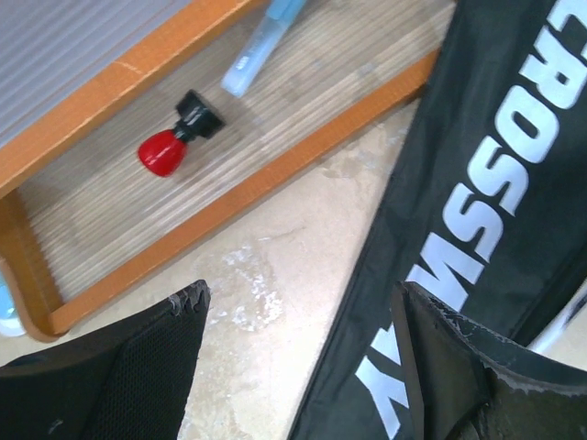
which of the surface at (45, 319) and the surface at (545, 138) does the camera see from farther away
the surface at (45, 319)

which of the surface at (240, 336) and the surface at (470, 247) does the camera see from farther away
the surface at (240, 336)

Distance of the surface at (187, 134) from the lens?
about 13.6 inches

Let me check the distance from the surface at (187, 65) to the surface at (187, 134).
about 3.5 inches

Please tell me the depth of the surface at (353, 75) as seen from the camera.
about 13.8 inches

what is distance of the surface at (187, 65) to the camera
about 15.3 inches

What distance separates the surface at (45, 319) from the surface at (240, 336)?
about 7.3 inches

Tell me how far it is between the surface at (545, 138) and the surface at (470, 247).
about 4.0 inches

